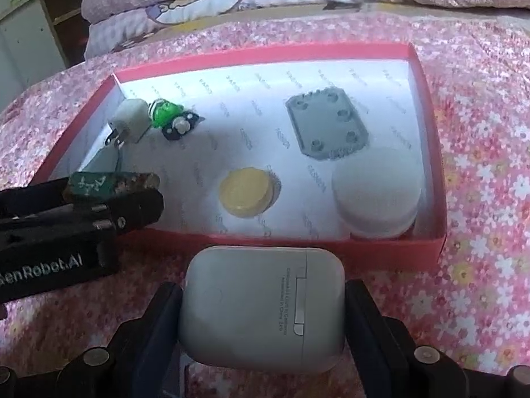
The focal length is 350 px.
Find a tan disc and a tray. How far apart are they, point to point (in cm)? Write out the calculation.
Tan disc: pixel (245, 191), depth ≈ 20.4 cm
Tray: pixel (239, 91), depth ≈ 29.0 cm
Difference across the image ≈ 8.8 cm
Depth difference = 29.0 - 20.4 = 8.6 cm
Distance = √(difference across the image² + depth difference²) = √(8.8² + 8.6²) = 12.3 cm
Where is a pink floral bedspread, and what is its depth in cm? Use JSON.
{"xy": [502, 302], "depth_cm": 13.8}
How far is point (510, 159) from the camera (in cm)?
17.2
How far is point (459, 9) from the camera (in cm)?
51.8
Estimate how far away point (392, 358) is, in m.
0.074
